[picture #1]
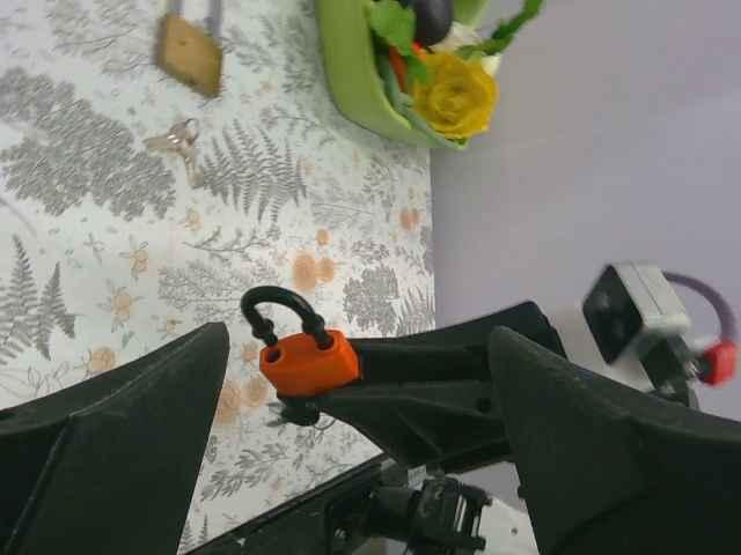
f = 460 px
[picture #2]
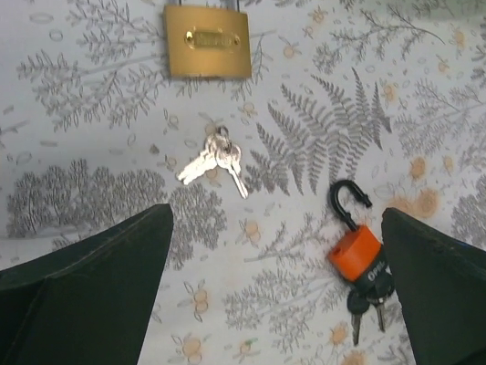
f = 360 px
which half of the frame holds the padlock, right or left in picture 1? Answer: Left.
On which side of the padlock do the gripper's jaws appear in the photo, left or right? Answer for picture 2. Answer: Left.
